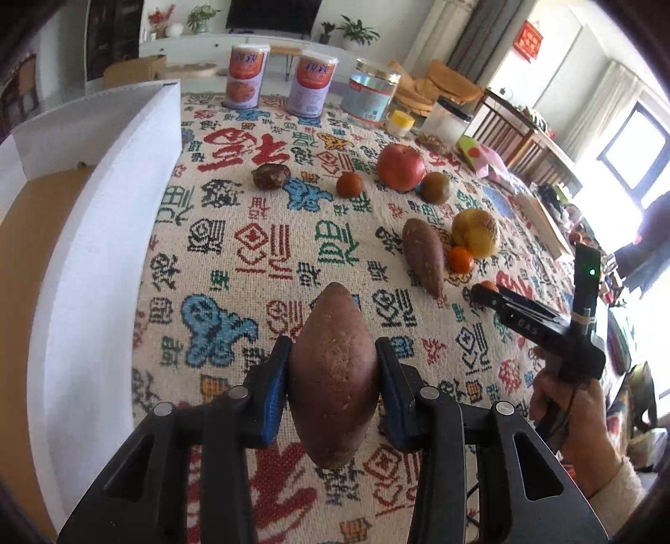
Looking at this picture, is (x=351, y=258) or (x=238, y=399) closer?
(x=238, y=399)

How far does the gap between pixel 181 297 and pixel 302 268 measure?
10.7 centimetres

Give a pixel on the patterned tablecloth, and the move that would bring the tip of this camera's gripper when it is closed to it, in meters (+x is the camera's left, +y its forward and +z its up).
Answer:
[235, 260], offset (0.082, 0.080, 0.049)

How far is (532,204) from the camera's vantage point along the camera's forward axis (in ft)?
1.615

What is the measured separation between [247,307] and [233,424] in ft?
0.451

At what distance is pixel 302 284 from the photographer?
218 mm

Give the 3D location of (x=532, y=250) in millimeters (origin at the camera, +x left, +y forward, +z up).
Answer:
(-405, 403, 53)

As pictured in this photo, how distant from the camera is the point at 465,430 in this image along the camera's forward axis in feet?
0.204

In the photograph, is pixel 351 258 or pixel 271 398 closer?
pixel 271 398

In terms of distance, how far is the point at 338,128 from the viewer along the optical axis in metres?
0.396

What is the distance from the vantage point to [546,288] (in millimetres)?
355

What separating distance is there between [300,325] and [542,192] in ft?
3.450

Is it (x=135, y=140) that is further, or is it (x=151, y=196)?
(x=151, y=196)

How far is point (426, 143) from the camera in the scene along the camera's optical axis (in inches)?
18.43

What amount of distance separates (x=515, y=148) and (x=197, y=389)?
7.400ft

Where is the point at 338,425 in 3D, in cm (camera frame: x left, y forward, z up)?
(-0.3, 8.3, -5.4)

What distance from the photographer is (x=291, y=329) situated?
0.638 feet

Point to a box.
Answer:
[96,234]

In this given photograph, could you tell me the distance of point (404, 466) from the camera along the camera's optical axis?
0.513ft

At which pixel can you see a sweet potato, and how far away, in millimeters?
(334,389), 86 millimeters
